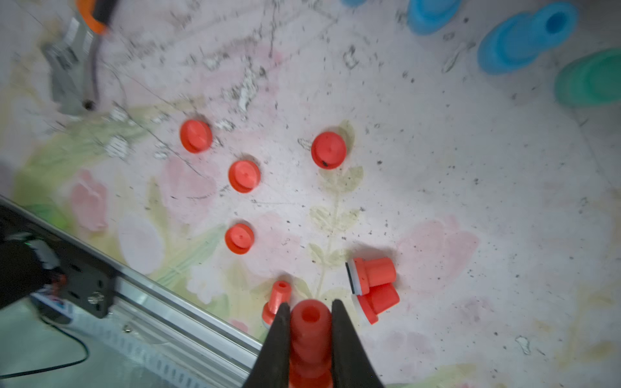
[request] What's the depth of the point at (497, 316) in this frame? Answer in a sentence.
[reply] The camera's distance to the point at (497, 316) comes out to 6.9 in.
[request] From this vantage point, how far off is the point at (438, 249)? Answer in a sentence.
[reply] The picture puts the point at (438, 249) at a depth of 6.7 in.
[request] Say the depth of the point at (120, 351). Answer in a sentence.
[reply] The camera is separated from the point at (120, 351) by 11.2 in.
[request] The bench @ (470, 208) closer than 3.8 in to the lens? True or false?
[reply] False.
